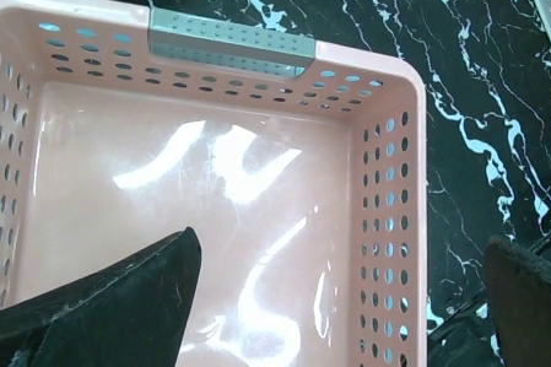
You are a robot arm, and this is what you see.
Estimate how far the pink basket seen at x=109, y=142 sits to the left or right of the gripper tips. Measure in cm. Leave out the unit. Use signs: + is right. -13.7
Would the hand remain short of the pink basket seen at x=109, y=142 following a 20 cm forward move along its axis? no
